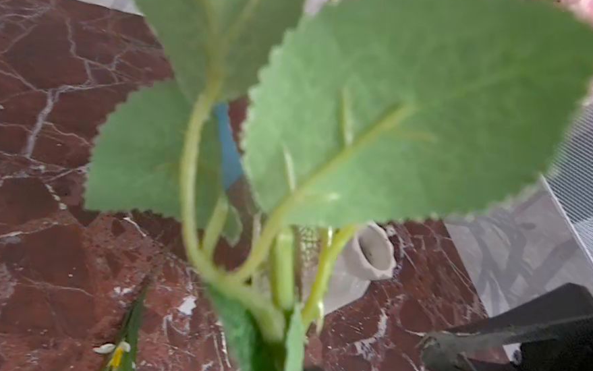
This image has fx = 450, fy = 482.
Depth to the spot at x=420, y=303, please. Reply in plain English.
Approximately 0.714 m.
what depth is the spot at x=505, y=229 at
Reply in plain English.
The depth is 0.870 m.
What's the straight distance from the spot at x=158, y=334 over to the spot at x=420, y=303? Reply in plain English.
0.423 m
How far from the camera would you say the spot at x=158, y=334 is? Reply in plain English.
0.436 m.
Which of these is closer to the viewer: the spot at x=365, y=330 or the spot at x=156, y=336? Reply in plain English.
That's the spot at x=156, y=336.
Can you tell how far the spot at x=72, y=307 is from the camera? Reply in plain English.
About 0.398 m from the camera.
How far is it from the spot at x=365, y=330 over to the spot at x=522, y=324? Reply in plain English.
Somewhere around 0.425 m.
how far apart the spot at x=72, y=307 and the spot at x=156, y=336
Reply in plain English.
It's about 0.078 m.
